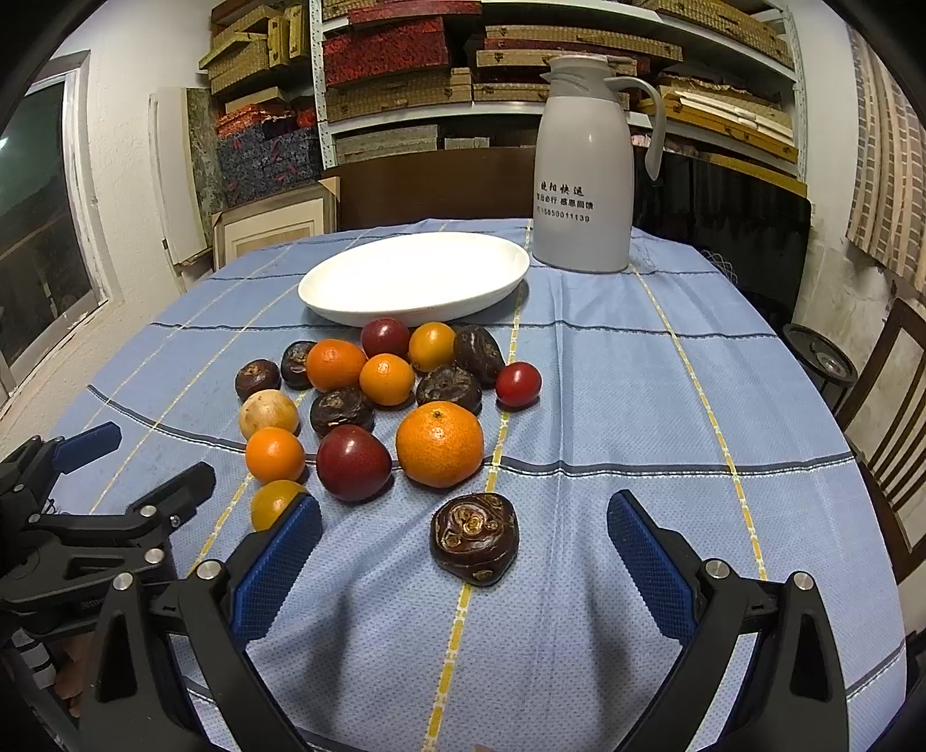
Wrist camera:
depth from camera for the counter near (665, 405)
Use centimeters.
approx. 23 centimeters
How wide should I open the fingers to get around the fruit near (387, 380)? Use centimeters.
approx. 4 centimeters
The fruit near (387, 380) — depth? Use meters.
approx. 0.23 meters
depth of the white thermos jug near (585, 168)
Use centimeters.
approx. 34 centimeters
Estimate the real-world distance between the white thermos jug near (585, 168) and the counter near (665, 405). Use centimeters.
approx. 30 centimeters
